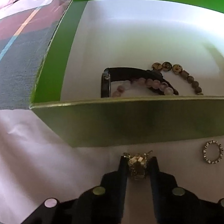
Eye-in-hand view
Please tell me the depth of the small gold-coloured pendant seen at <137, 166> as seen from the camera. 12 cm
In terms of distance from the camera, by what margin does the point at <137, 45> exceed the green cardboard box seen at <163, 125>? 10 cm
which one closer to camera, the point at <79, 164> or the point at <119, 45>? the point at <79, 164>
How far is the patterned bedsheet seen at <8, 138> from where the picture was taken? 14 cm
